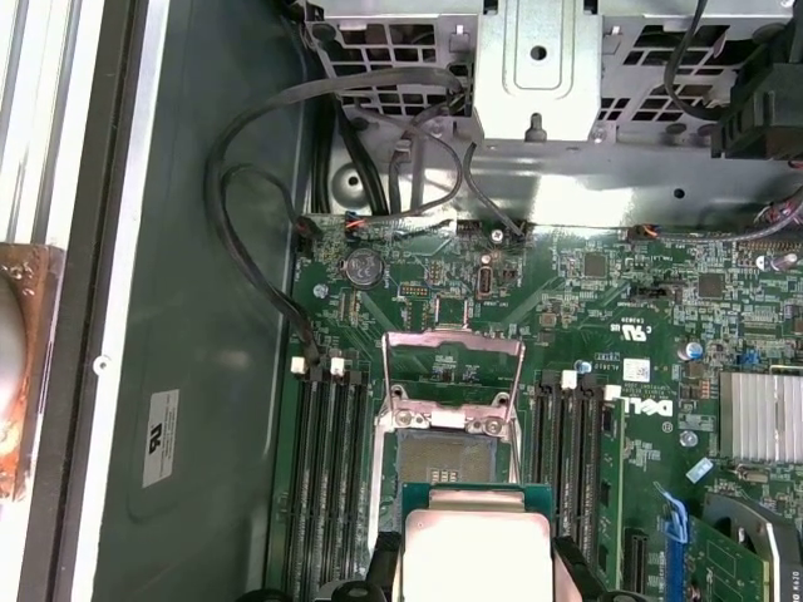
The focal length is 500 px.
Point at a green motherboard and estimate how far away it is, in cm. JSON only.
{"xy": [631, 326], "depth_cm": 25.7}
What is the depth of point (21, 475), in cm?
29.9
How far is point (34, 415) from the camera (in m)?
0.30
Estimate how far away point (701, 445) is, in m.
0.25
